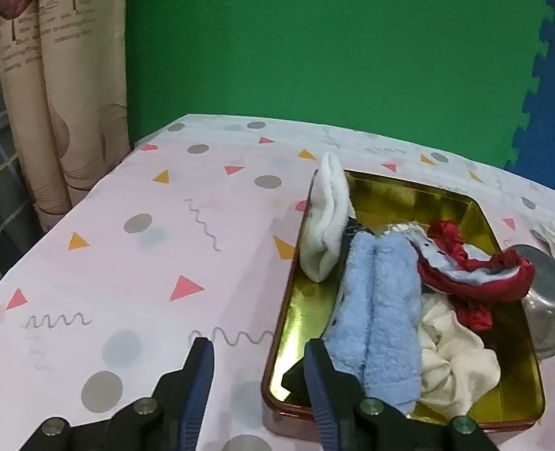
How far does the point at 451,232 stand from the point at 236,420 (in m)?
0.216

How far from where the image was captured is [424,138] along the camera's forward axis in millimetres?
504

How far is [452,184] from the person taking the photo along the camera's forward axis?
16.01 inches

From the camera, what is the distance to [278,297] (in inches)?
9.43

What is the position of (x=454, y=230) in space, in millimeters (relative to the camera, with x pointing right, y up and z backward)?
(149, -1, -236)

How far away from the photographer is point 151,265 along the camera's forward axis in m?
0.261

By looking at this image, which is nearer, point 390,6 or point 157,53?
point 390,6

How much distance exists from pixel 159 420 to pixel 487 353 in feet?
0.657

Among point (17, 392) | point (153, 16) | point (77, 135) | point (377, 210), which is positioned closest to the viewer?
point (17, 392)

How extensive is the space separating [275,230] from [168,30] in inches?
19.15

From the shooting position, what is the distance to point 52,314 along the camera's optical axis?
0.690 ft

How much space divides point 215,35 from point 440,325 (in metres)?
0.566

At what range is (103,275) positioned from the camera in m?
0.250

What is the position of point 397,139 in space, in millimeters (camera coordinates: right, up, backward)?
(209, 154, -511)

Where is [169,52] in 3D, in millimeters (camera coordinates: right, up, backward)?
(-204, 349, -531)

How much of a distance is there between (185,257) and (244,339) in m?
0.100

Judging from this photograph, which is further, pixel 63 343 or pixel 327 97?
pixel 327 97

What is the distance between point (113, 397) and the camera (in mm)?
164

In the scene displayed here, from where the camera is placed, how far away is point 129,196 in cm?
34.8

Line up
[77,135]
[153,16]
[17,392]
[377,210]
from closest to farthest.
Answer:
[17,392] < [377,210] < [77,135] < [153,16]

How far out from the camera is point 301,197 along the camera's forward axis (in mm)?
348

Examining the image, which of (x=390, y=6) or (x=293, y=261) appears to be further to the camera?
(x=390, y=6)

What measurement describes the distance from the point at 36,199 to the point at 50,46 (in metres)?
0.253
